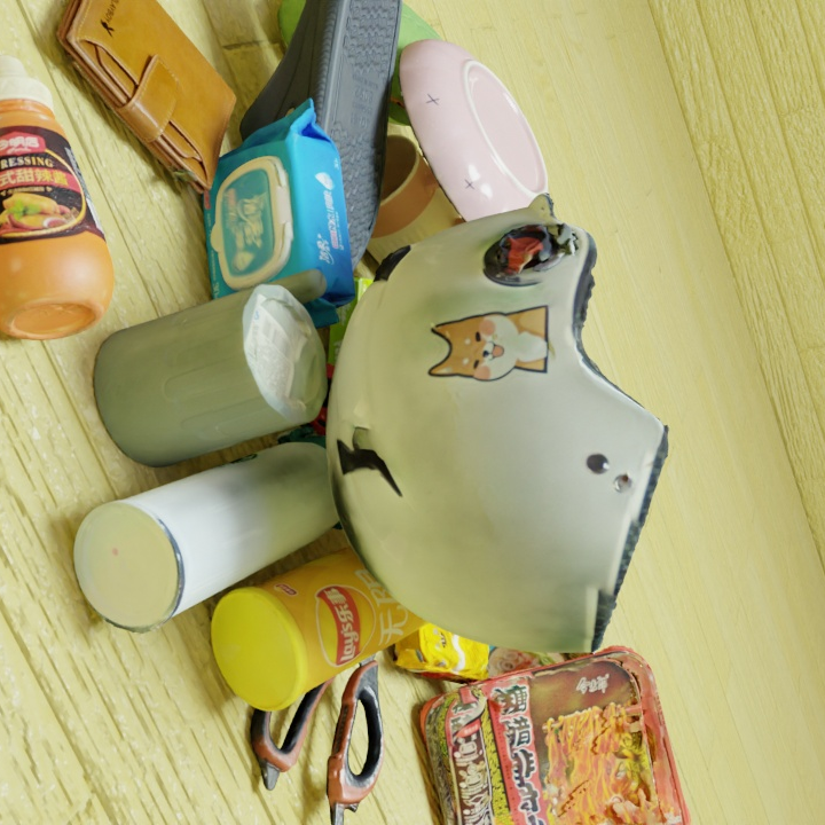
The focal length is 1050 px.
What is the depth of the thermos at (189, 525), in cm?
61.5
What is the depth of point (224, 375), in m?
0.557
